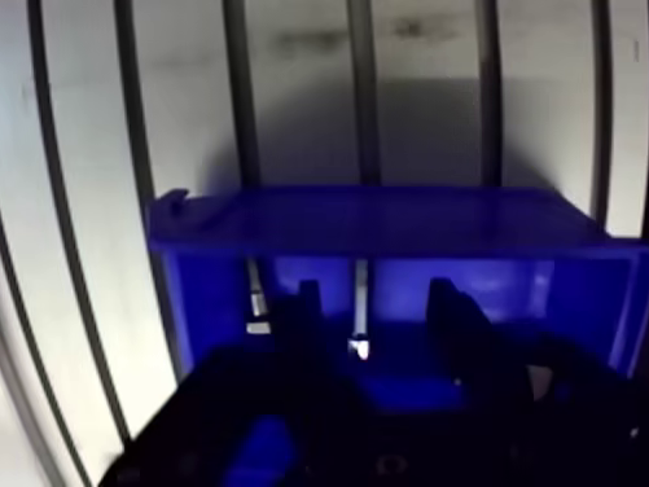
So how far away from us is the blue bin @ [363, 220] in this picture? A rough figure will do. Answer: That's 16 cm.
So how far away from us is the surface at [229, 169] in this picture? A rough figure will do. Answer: That's 21 cm.
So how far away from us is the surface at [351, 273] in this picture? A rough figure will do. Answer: That's 21 cm.
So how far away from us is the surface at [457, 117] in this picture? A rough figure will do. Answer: That's 19 cm.
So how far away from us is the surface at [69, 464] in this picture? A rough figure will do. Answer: That's 29 cm.
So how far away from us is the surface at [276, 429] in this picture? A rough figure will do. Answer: That's 20 cm.
